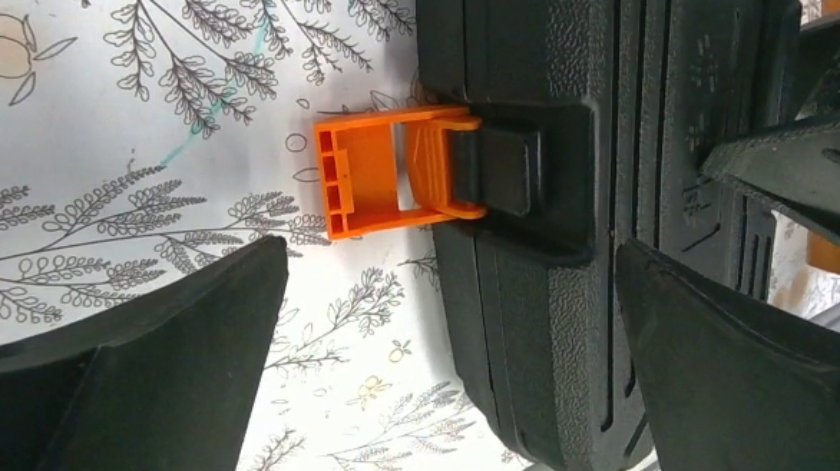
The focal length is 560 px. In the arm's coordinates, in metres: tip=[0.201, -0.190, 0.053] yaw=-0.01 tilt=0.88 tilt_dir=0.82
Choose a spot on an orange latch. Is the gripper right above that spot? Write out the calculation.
Orange latch: at (359, 161)
Where the gripper would land: (386, 218)
Gap right in the picture: about -0.005 m
Gap up in the picture: about 0.018 m
Picture right, in the arm's axes = (cos(yaw), sin(yaw)) = (cos(-0.01), sin(-0.01)) = (1.000, -0.010)
Picture up, in the arm's axes = (-sin(yaw), cos(yaw)) = (0.010, 1.000)
Move = gap right * picture right + gap up * picture up = -0.005 * (1.000, -0.010) + 0.018 * (0.010, 1.000) = (-0.005, 0.018) m
Goal = tip + move = (0.201, -0.190) + (-0.005, 0.018) = (0.196, -0.172) m
Distance to move = sqrt((-0.005)^2 + 0.018^2) = 0.019 m
Lined up (within 0.02 m)? 0.019 < 0.02, so yes
